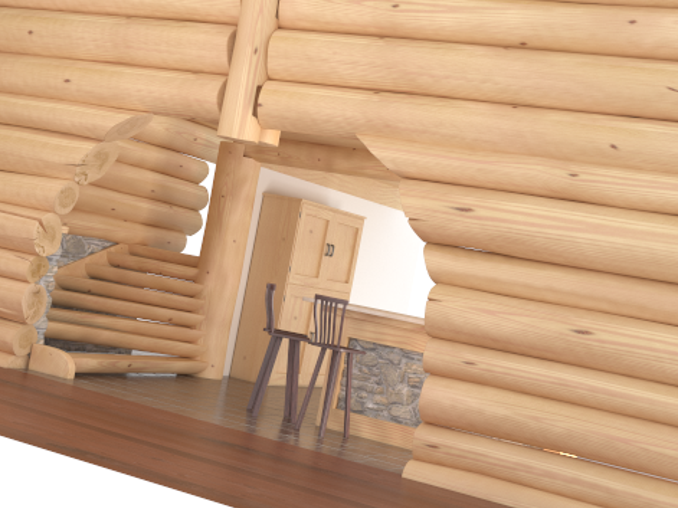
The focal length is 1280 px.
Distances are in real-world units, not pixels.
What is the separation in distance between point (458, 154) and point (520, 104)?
2.14 feet

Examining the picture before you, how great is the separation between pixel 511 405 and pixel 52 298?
21.2 ft

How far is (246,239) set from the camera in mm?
15871

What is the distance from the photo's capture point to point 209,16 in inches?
479

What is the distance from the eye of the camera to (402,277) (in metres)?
20.5

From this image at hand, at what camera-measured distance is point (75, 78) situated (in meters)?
12.7

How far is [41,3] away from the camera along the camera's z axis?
43.1 feet

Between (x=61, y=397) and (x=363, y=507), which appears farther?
(x=61, y=397)

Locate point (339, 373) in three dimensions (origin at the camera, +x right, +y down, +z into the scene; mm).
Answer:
(-2, 1204, 12866)

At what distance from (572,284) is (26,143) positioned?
593 cm

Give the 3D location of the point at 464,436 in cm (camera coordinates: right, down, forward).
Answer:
(102, 149, 1046)

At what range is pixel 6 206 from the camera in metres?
13.0

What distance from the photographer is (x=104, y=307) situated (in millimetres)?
14959

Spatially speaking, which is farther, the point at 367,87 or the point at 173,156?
the point at 173,156

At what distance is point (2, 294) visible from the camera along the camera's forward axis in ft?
41.9

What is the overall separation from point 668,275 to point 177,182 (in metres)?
8.42

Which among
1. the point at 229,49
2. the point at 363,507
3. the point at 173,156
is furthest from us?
the point at 173,156

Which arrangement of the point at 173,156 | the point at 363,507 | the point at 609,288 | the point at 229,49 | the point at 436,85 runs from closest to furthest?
the point at 363,507
the point at 609,288
the point at 436,85
the point at 229,49
the point at 173,156

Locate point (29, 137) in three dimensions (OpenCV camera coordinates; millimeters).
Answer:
(-3184, -1200, 13015)

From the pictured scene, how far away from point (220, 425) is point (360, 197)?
778cm

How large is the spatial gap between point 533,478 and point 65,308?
23.6 feet

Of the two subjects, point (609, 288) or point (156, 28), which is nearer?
point (609, 288)

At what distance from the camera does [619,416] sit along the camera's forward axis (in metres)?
9.93
